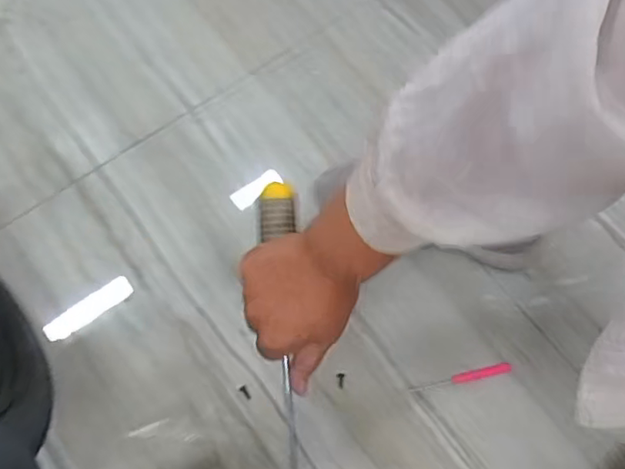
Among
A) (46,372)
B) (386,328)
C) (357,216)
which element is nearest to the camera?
(357,216)

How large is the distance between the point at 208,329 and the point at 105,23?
41.9 centimetres

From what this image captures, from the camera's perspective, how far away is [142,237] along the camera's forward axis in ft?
2.195

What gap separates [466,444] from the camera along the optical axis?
60.6 cm

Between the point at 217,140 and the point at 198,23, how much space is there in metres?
0.168

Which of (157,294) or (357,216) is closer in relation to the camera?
(357,216)

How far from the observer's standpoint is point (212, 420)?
604mm

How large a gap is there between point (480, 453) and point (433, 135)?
0.410 m

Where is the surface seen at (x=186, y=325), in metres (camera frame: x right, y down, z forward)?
(-0.132, 0.095, 0.638)

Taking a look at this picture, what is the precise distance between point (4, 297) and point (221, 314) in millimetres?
218

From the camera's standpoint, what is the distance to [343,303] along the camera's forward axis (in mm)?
438

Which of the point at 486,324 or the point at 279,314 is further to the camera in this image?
the point at 486,324

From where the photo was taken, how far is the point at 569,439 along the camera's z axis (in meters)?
0.604

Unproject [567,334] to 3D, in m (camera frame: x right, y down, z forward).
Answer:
(0.268, 0.105, 0.640)

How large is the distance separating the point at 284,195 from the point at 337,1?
1.356 ft

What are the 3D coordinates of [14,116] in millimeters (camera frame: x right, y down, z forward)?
(-354, -140, 721)

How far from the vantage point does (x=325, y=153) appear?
70.5cm

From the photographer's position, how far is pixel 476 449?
605 mm

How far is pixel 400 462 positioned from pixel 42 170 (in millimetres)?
503

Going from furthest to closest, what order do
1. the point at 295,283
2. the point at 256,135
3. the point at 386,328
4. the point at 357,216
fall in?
the point at 256,135 → the point at 386,328 → the point at 295,283 → the point at 357,216

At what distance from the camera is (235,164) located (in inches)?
27.90

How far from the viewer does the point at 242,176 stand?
70.5 centimetres

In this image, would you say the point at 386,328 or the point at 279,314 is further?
the point at 386,328
